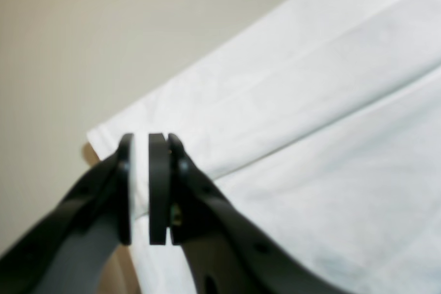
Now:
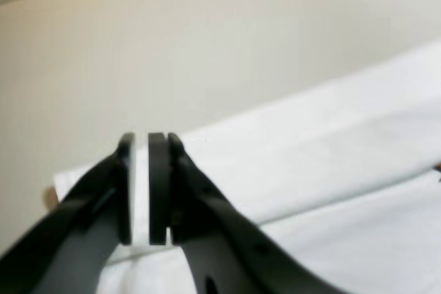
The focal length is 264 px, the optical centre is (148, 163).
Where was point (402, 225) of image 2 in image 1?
out of view
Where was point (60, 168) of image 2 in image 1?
[93, 122]
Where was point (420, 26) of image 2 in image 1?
out of view
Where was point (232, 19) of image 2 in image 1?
out of view
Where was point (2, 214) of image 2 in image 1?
[54, 179]
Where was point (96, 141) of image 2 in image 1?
[118, 84]
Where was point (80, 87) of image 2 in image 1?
[82, 25]
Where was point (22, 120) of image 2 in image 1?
[36, 80]
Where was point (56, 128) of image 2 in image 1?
[74, 81]
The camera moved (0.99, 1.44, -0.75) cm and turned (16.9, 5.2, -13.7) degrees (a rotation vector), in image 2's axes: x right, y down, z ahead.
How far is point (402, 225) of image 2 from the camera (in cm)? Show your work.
Match in image 1: out of view, so can't triangulate
Estimated depth ≈ 17.1 cm
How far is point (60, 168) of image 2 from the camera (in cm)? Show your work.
Match in image 1: (93, 122)
Lens distortion: small
With the camera's turn undone = (93, 122) rotated by (-16.9, -5.2, 13.7) degrees = (70, 185)
Disparity in y = 185 - 168 = 17 px
Pixels from centre = 185 - 163 = 22 px
Depth = (focal length × move down - pixels from centre × move ahead) / disparity = (264 × 1.44 - 22 × (-0.75)) / 17 = (380.16 - (-16.5)) / 17 = 396.66 / 17 = 23.3 cm
